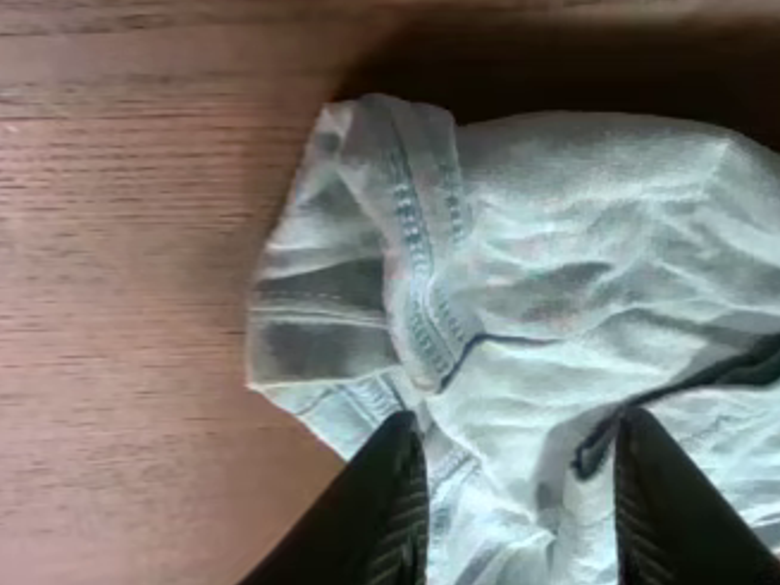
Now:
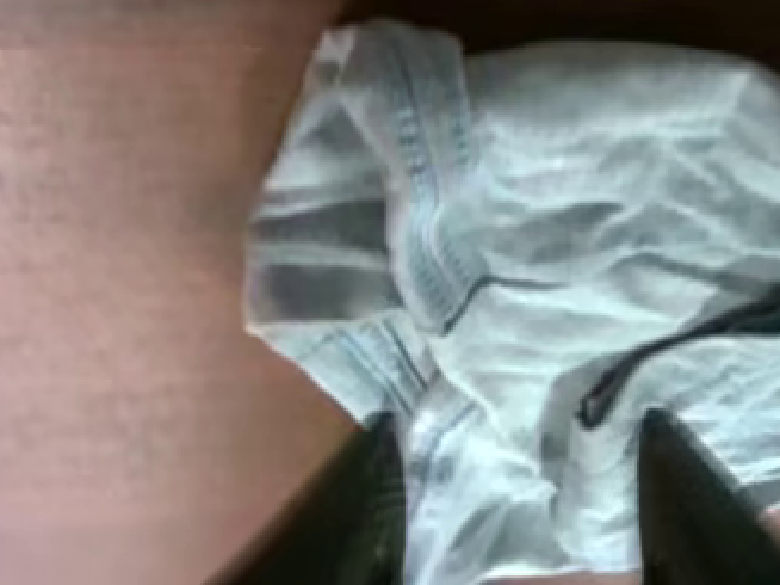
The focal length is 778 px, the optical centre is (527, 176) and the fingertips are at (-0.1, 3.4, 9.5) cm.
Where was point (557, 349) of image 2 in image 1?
[551, 401]
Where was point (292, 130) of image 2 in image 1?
[293, 197]
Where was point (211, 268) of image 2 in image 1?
[212, 324]
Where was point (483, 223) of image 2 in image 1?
[477, 284]
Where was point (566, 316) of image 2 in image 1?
[559, 370]
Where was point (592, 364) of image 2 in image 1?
[586, 415]
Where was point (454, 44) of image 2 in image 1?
[447, 118]
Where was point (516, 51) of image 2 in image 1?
[506, 122]
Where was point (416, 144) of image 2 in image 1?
[411, 214]
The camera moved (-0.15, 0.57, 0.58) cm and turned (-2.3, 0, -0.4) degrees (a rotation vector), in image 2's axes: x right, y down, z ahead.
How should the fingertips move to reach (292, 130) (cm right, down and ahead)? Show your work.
In image 1: (293, 197)
Lens distortion: small
Corrected for the turn = (293, 197) rotated by (2.3, 0, 0.4) degrees = (293, 164)
Disparity in y = 164 - 130 = 34 px
Pixels from centre = 164 - 176 = -12 px
Depth = (focal length * move down - pixels from centre * move ahead) / disparity = (778 * 0.57 - (-12) * 0.58) / 34 = (443.46 - (-6.96)) / 34 = 450.42 / 34 = 13.2 cm
Right of the camera = (x - centre x) * depth / focal length = (292 - 527) * 13.2 / 778 = -4.0 cm
Down from the camera = (y - centre y) * depth / focal length = (130 - 176) * 13.2 / 778 = -0.8 cm
From the fingertips = (right, down, depth) - fingertips = (-4.0, -0.8, 13.2) - (-0.1, 3.4, 9.5) = (-3.9, -4.2, 3.7) cm
Between the fingers? no
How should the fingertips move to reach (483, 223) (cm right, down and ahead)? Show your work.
In image 1: (477, 284)
Lens distortion: small
Corrected for the turn = (477, 284) rotated by (2.3, 0, 0.4) degrees = (477, 252)
Disparity in y = 252 - 223 = 29 px
Pixels from centre = 252 - 176 = 76 px
Depth = (focal length * move down - pixels from centre * move ahead) / disparity = (778 * 0.57 - 76 * 0.58) / 29 = (443.46 - 44.08) / 29 = 399.38 / 29 = 13.8 cm
Right of the camera = (x - centre x) * depth / focal length = (483 - 527) * 13.8 / 778 = -0.8 cm
Down from the camera = (y - centre y) * depth / focal length = (223 - 176) * 13.8 / 778 = 0.8 cm
From the fingertips = (right, down, depth) - fingertips = (-0.8, 0.8, 13.8) - (-0.1, 3.4, 9.5) = (-0.7, -2.6, 4.3) cm
Between the fingers? no
